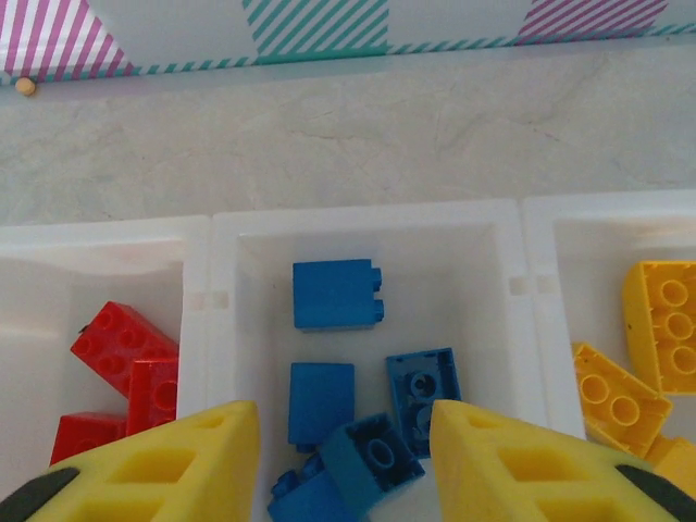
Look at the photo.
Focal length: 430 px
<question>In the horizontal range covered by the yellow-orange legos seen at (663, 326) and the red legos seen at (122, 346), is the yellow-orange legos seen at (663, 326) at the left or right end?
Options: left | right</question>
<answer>right</answer>
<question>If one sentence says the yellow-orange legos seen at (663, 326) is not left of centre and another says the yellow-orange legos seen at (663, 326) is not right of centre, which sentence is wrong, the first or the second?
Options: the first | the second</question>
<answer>the second</answer>
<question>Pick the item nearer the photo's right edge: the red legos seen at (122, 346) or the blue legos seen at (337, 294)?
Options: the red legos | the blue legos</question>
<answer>the blue legos</answer>
